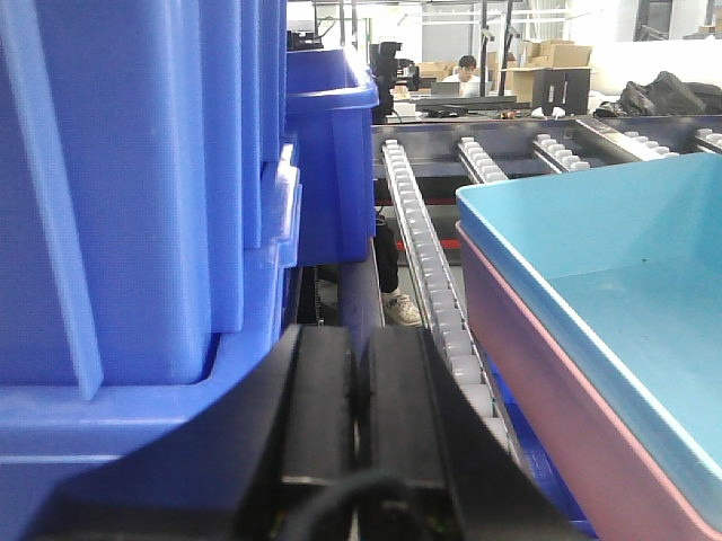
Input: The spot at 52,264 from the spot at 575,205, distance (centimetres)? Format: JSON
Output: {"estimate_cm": 44.0}
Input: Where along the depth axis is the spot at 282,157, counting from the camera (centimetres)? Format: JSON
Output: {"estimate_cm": 43.1}
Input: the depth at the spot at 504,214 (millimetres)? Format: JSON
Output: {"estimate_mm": 483}
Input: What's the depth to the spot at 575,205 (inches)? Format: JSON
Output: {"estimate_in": 19.4}
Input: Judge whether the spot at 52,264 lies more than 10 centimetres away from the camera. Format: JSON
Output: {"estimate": true}
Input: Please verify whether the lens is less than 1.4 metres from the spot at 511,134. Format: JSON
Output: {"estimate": true}
